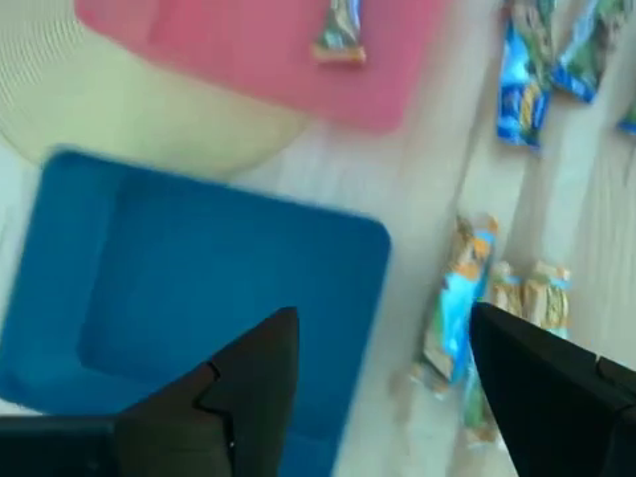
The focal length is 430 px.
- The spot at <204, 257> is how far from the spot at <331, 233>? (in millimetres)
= 110
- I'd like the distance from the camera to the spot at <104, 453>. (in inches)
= 1.4
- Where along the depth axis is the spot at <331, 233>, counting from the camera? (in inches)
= 13.6
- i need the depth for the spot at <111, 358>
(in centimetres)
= 37.3
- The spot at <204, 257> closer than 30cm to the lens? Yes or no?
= no
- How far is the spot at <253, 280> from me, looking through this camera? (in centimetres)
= 35.7
